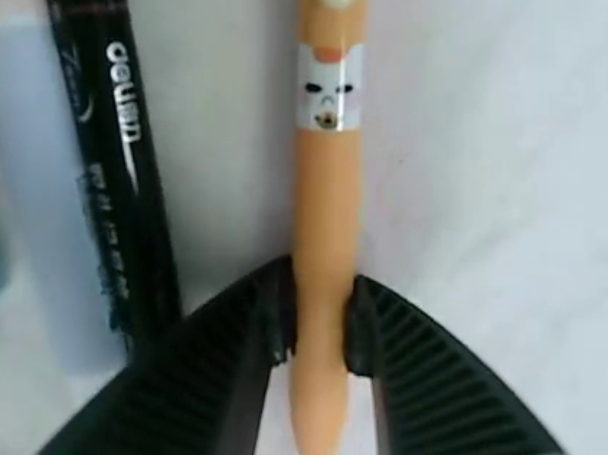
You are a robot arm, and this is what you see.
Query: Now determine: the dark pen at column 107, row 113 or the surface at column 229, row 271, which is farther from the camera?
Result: The surface at column 229, row 271
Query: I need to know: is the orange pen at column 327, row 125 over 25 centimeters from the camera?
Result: No
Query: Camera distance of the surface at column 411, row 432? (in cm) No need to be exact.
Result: About 9 centimeters
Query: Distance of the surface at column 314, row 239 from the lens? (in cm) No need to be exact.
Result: About 13 centimeters
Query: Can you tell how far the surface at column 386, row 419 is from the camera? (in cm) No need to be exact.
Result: About 9 centimeters
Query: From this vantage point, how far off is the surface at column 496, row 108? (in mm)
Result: About 134 millimeters
